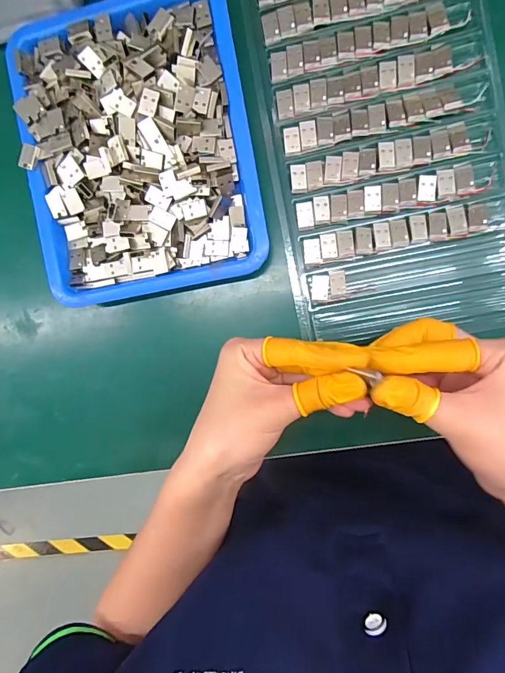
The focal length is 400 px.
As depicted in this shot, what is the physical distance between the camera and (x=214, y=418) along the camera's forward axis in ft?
0.80

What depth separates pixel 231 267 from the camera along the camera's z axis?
290 mm

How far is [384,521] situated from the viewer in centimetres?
25.2

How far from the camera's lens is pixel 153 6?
0.28 metres

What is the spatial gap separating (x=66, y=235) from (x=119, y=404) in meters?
0.14

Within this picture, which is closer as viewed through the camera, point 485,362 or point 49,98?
point 485,362

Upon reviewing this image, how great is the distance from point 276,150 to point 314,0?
0.11m

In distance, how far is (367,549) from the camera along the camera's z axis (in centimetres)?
22.9

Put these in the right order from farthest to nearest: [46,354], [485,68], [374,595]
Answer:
1. [46,354]
2. [485,68]
3. [374,595]

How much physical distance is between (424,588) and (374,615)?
30 mm

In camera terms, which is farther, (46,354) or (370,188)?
(46,354)

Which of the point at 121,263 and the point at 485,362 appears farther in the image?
the point at 121,263

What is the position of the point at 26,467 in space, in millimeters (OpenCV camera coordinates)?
(-198, 115, 349)

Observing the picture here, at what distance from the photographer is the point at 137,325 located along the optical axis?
33.2 cm

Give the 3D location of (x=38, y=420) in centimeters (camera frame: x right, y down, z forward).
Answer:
(-18.7, 7.3, 34.7)

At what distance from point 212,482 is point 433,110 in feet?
0.96

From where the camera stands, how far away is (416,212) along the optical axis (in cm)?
28.9

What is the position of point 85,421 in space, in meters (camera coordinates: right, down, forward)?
(-0.144, 0.073, 0.343)

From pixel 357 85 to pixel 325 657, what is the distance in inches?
13.52

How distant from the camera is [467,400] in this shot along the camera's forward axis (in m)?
0.21

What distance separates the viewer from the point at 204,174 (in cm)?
29.2

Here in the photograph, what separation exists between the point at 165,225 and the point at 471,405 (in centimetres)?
23.5

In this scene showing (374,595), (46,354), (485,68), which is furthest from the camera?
(46,354)
